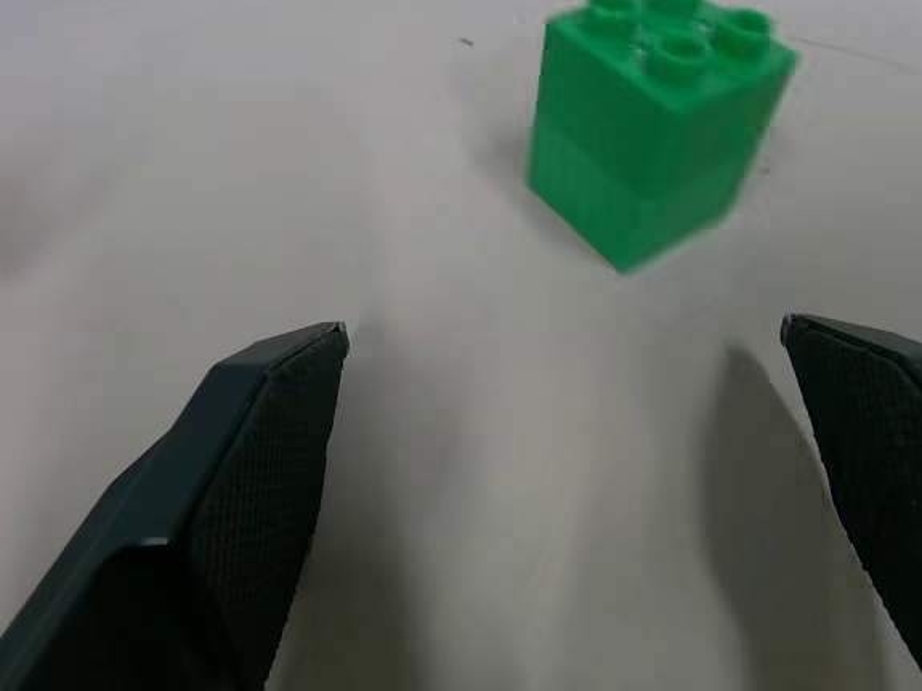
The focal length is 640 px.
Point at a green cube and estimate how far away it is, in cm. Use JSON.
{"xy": [661, 85], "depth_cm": 9.7}
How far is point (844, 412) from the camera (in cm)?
8.2
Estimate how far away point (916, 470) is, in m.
0.067
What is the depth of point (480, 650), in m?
0.079
